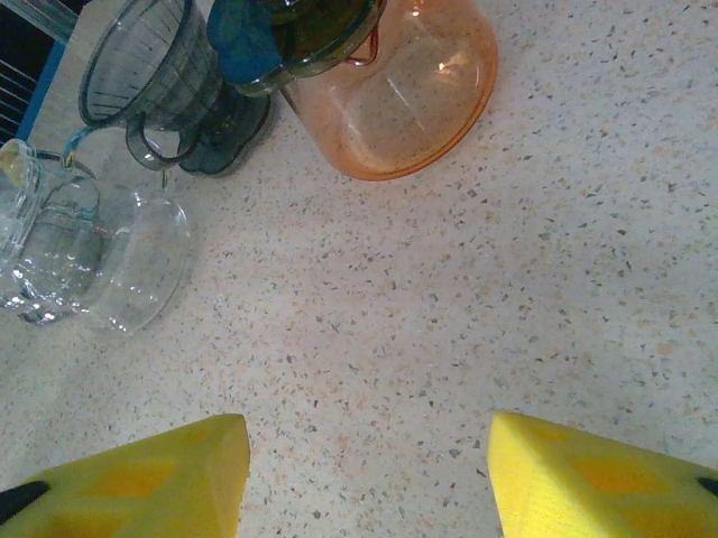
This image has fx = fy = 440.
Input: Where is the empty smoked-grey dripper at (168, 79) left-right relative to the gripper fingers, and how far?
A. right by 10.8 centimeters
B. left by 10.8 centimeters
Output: B
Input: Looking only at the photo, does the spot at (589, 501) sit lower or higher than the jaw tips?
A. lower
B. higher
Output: A
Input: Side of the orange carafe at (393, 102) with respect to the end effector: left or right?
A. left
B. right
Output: B
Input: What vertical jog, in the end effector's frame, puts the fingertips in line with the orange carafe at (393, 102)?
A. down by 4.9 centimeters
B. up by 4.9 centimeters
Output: B
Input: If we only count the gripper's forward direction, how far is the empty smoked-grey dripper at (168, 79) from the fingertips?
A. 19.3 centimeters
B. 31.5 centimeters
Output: A
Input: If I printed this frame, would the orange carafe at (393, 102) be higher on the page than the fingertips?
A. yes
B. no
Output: A
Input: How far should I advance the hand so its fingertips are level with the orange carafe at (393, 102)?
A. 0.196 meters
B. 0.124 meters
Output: A
